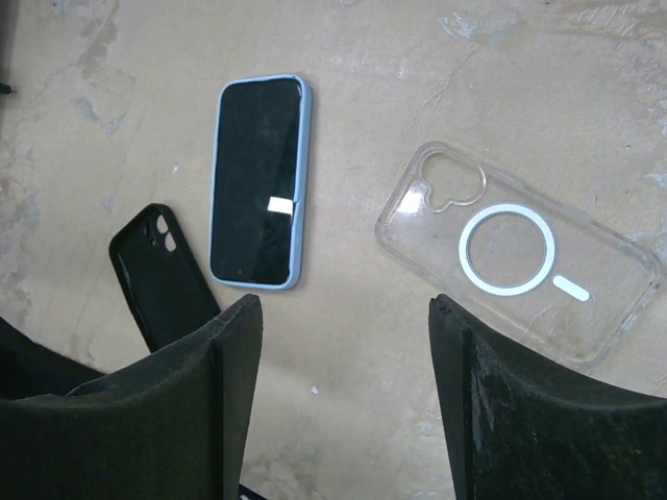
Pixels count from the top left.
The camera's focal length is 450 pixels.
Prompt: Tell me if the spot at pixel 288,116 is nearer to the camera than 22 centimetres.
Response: Nope.

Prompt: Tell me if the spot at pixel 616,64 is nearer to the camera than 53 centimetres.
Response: Yep.

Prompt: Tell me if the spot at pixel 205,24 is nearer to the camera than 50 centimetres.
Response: Yep.

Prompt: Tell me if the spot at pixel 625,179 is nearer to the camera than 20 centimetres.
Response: Nope.

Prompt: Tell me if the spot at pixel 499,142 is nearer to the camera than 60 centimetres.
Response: Yep.

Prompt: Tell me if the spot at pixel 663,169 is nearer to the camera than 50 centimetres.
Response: Yep.

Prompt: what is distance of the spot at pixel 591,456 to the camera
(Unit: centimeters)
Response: 5.2

